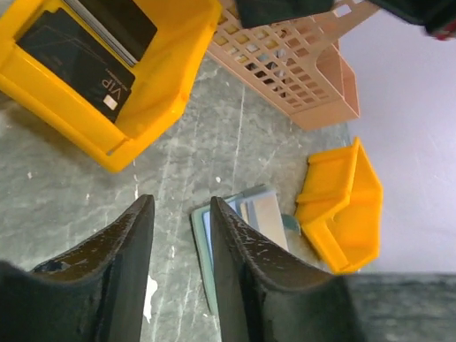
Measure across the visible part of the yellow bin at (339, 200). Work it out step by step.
Actual size ~ 17.5 cm
Edge pixels: (316, 154), (368, 262)
Size in the image = sqrt((368 - 316)**2 + (262 - 154)**2) = 120 px
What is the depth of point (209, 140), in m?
0.392
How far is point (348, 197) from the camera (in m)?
0.452
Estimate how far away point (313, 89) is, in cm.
47.7
